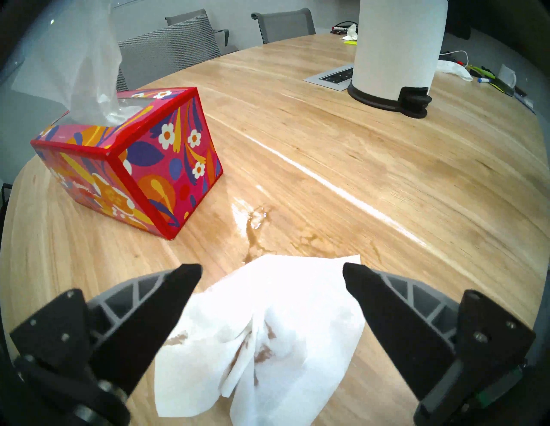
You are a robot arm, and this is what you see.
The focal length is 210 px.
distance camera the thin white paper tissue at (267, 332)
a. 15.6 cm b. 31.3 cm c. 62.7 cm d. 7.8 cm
a
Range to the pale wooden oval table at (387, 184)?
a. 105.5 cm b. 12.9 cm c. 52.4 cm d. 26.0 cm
d
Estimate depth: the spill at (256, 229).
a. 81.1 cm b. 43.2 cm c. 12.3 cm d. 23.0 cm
d
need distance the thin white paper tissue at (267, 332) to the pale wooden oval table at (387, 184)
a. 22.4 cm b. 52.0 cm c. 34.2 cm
a
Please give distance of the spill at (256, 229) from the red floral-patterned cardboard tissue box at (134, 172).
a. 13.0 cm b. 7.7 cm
a
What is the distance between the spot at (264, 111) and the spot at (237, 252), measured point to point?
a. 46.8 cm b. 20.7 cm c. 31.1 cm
c
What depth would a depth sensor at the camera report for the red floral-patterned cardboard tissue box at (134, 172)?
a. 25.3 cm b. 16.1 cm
b
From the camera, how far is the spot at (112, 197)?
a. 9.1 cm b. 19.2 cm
b
